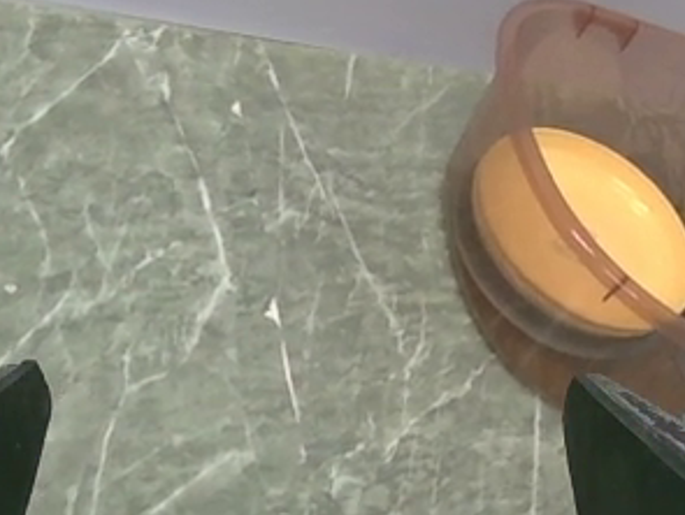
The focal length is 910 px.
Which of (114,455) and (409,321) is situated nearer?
(114,455)

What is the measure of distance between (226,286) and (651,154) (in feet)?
1.39

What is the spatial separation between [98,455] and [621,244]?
0.46m

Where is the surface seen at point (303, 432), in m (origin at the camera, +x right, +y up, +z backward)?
(-0.026, -0.116, -0.597)

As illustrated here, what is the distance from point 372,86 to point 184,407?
1.244 ft

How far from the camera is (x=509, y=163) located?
2.179 feet

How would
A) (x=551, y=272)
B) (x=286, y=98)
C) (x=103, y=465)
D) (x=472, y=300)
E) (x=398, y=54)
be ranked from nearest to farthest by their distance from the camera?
1. (x=103, y=465)
2. (x=551, y=272)
3. (x=472, y=300)
4. (x=286, y=98)
5. (x=398, y=54)

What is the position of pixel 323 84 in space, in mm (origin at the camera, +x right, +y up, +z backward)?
(-16, 152, -809)

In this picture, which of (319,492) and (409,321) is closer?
(319,492)

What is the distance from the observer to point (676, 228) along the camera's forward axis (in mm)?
773

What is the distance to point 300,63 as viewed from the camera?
0.81 m

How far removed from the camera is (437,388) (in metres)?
0.66

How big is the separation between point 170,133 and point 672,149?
45.1 centimetres

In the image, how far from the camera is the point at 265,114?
0.76 meters

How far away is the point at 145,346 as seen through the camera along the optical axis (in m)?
0.59

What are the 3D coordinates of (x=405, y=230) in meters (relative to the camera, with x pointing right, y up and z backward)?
(0.051, 0.021, -0.740)

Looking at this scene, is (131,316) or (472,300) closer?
(131,316)

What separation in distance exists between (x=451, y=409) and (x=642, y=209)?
26.9 centimetres

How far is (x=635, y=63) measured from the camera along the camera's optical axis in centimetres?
77.1

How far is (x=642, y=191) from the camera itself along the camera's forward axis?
0.79 meters

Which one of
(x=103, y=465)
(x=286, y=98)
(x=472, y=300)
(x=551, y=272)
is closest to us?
(x=103, y=465)

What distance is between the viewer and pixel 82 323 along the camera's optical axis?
23.03 inches

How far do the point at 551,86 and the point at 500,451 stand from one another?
311mm
